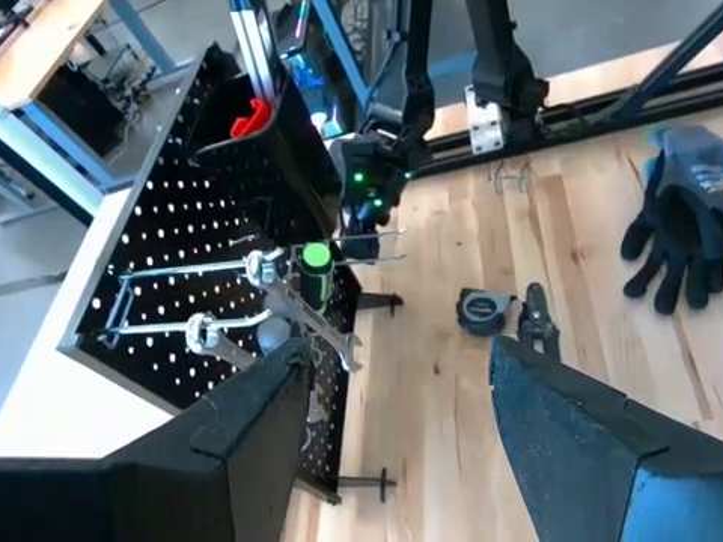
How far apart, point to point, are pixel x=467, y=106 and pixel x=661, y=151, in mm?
360 mm
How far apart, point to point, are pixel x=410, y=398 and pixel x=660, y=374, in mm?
288 mm
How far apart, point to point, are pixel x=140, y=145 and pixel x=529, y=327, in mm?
3312 mm
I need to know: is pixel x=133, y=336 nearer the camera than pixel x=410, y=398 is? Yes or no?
yes
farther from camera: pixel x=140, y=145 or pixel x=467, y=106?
pixel x=140, y=145
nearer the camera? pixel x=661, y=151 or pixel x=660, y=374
pixel x=660, y=374
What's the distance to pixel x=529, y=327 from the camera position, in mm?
613 mm
